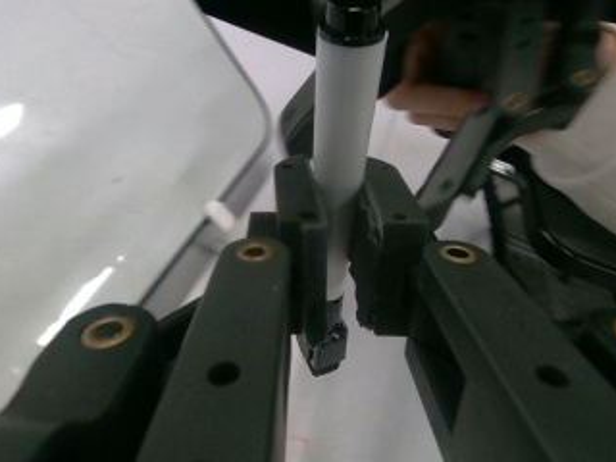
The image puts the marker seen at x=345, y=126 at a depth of 89 millimetres.
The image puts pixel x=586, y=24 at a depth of 159 millimetres.
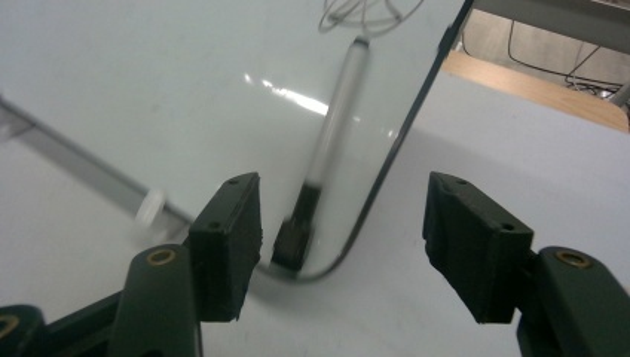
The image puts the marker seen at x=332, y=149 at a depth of 165 millimetres.
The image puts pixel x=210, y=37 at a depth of 191 millimetres.
